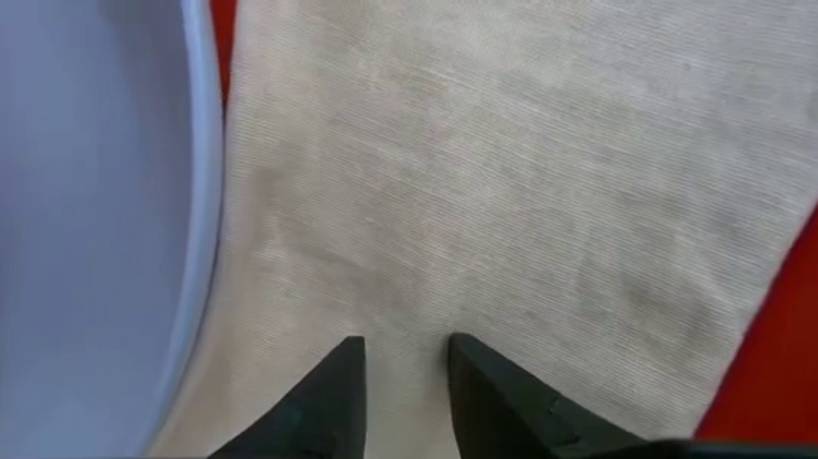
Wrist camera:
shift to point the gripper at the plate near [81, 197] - 8.6 centimetres left / 2.8 centimetres up
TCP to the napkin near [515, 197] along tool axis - 0.8 centimetres
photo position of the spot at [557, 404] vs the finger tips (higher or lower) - lower
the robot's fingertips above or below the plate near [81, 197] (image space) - below
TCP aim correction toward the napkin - 2.3 centimetres right / 3.4 centimetres up
